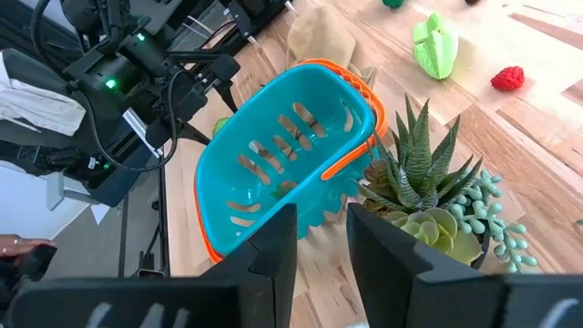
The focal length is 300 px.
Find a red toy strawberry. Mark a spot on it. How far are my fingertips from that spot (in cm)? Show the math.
Where the fingertips would meet: at (325, 215), depth ≈ 10.9 cm
Red toy strawberry: at (506, 81), depth ≈ 29.0 cm
Forward = object depth − fingertip depth = 29.0 − 10.9 = 18.1 cm
Right of the fingertips ≈ 19.8 cm
Down from the fingertips ≈ -10.1 cm
Straight-line distance = √(forward² + right² + down²) = √(18.1² + 19.8² + (-10.1)²) = 28.7 cm
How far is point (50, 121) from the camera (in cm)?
155.5
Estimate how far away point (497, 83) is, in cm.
29.8
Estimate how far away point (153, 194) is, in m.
2.322
